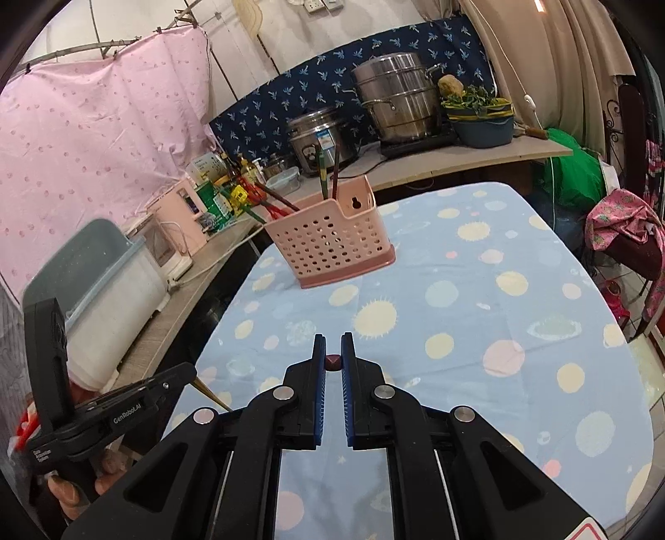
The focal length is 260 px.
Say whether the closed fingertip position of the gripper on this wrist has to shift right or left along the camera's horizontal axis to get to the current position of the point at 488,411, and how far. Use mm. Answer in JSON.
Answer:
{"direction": "right", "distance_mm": 147}

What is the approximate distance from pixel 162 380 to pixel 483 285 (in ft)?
1.230

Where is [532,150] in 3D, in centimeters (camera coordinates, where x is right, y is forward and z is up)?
(58.0, 51.5, 37.8)

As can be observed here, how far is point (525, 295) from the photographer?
262 millimetres

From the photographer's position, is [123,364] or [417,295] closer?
[417,295]

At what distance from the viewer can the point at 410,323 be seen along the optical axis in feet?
1.048

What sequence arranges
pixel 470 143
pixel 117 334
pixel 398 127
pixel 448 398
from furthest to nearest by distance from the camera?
1. pixel 398 127
2. pixel 470 143
3. pixel 117 334
4. pixel 448 398

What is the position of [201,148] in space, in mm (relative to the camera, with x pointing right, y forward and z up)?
(-706, 1112, 697)

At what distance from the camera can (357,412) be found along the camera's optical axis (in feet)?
0.233

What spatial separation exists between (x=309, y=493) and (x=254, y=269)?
0.558 metres

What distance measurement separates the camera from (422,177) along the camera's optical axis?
0.629 metres

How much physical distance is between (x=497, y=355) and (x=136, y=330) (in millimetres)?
687

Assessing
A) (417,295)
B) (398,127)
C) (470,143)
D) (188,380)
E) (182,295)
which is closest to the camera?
(188,380)

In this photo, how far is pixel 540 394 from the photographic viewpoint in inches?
6.71

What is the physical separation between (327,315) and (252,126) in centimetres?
120.1

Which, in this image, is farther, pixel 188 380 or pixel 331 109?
pixel 331 109

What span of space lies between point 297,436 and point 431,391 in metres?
0.220

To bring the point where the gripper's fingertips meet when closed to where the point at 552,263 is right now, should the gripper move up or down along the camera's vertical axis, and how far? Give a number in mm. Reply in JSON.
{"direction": "up", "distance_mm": 60}

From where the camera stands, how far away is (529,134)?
1.973ft

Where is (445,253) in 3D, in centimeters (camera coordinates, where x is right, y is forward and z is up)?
(18.0, 39.0, 4.2)

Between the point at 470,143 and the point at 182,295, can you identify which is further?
the point at 470,143

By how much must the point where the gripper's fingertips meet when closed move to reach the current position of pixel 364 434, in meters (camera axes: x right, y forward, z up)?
(0.007, -0.066, -0.007)

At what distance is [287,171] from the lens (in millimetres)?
1009

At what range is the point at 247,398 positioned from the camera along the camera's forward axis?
0.329m

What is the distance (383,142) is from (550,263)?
76.3 centimetres

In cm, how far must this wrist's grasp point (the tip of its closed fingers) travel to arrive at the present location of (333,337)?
23.3

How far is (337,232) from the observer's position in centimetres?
40.3
